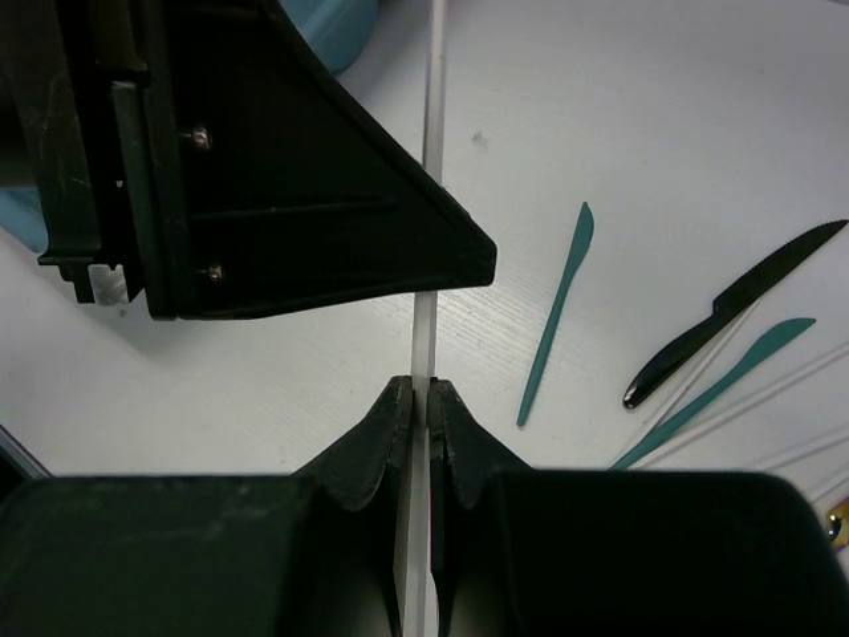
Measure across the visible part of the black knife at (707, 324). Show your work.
Real size ≈ 19.9 cm
Edges: (623, 398), (823, 224)
Size in pixels = √((823 − 623)² + (398 − 224)²) = 265 px
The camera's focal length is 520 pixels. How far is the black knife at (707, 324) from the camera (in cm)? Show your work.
Distance = focal length × real size ÷ size in pixels = 520 × 19.9 ÷ 265 = 39.0 cm
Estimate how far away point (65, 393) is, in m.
0.451
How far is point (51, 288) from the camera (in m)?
0.493
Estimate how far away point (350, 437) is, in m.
0.097
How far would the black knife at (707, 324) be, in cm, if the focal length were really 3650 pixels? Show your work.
Distance = focal length × real size ÷ size in pixels = 3650 × 19.9 ÷ 265 = 274.1 cm
